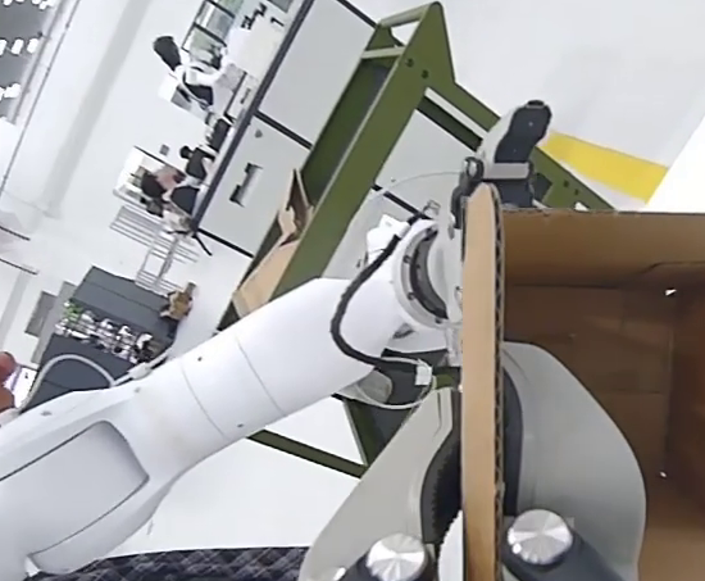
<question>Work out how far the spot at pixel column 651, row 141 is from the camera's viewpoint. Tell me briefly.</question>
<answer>From the lens, the spot at pixel column 651, row 141 is about 5.5 ft away.</answer>
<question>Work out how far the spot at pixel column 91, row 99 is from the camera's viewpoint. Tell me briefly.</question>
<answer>From the lens, the spot at pixel column 91, row 99 is about 21.5 ft away.</answer>
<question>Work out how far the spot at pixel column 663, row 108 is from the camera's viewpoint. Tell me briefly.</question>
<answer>From the lens, the spot at pixel column 663, row 108 is about 5.6 ft away.</answer>
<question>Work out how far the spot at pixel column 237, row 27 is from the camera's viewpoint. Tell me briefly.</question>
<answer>From the lens, the spot at pixel column 237, row 27 is about 20.8 ft away.</answer>
